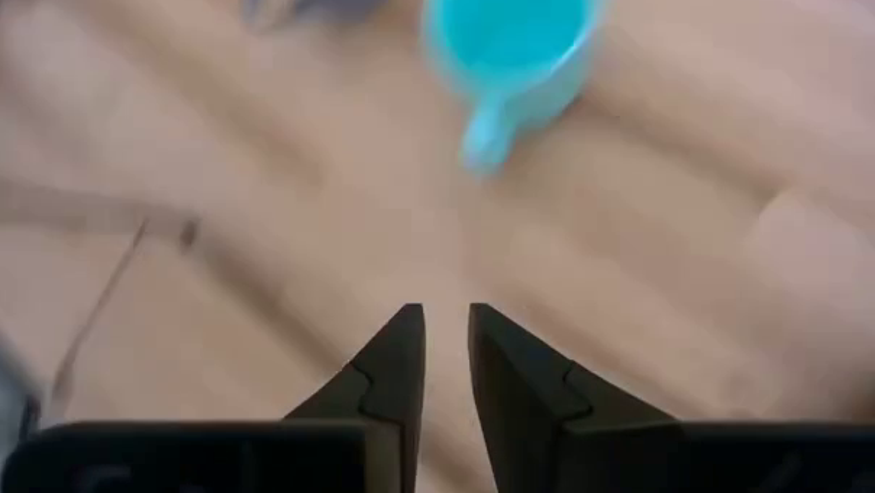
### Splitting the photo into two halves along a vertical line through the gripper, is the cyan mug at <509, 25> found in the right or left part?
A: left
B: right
B

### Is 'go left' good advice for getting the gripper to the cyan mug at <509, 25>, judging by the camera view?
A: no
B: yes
A

